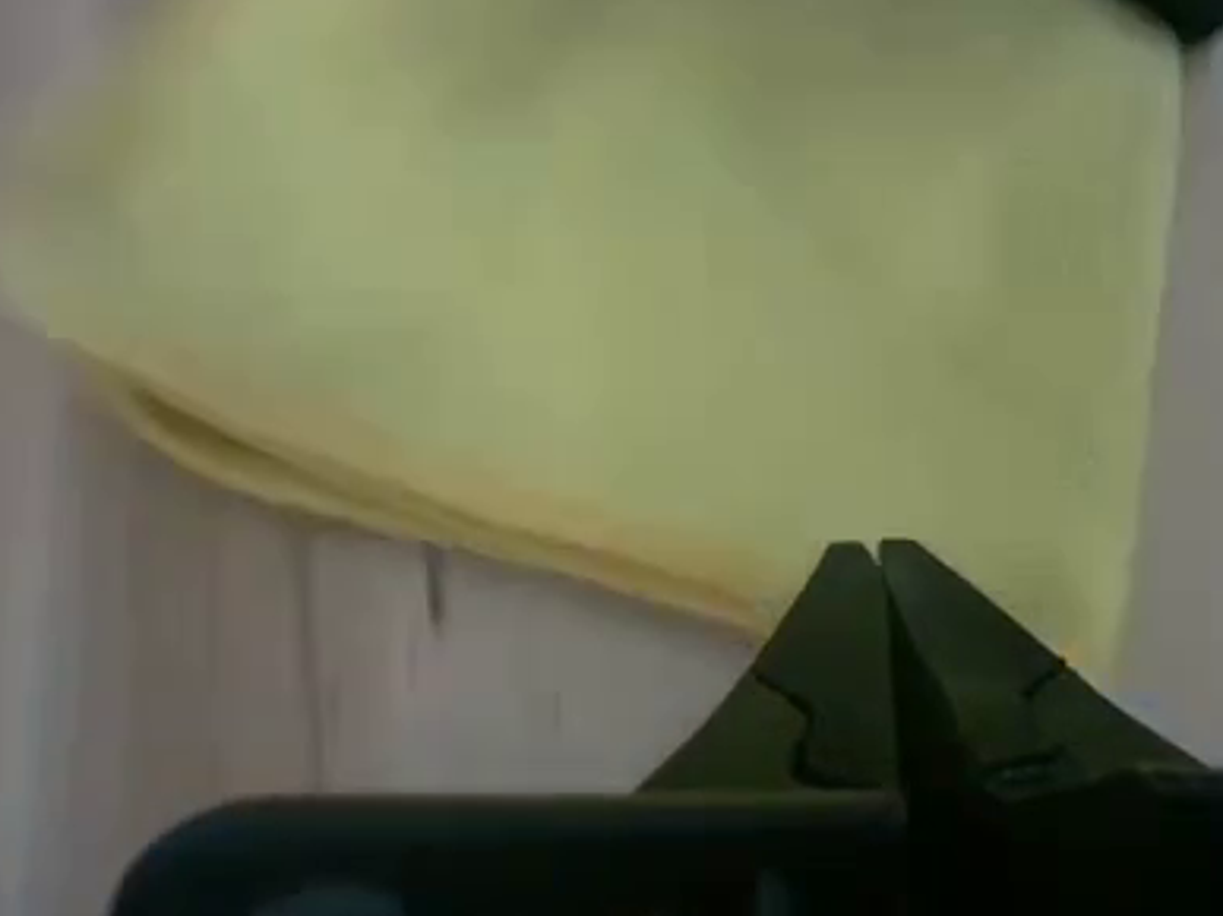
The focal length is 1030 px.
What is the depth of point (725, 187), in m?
0.159
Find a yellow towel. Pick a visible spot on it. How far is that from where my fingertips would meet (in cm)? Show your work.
Where the fingertips would meet: at (857, 583), depth ~ 10.9 cm
Yellow towel: at (583, 229), depth ~ 15.6 cm
Forward = object depth - fingertip depth = 15.6 - 10.9 = 4.7 cm
Right of the fingertips ~ -3.7 cm
Down from the fingertips ~ -4.6 cm
Total distance = sqrt(forward**2 + right**2 + down**2) = sqrt(4.7**2 + (-3.7)**2 + (-4.6)**2) = 7.5 cm
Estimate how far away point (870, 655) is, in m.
0.079
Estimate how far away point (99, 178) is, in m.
0.156
